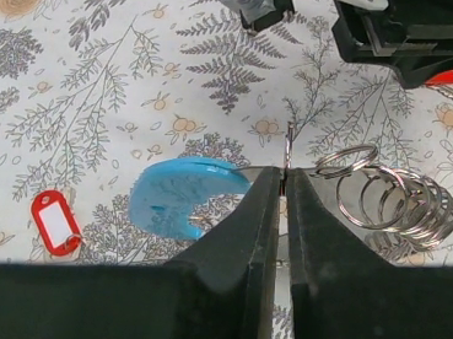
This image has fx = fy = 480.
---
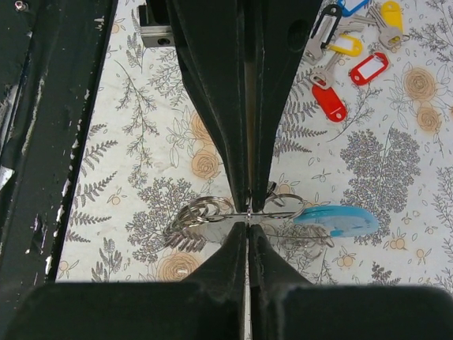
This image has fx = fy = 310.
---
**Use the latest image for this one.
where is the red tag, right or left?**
right

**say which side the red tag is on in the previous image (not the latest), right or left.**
left

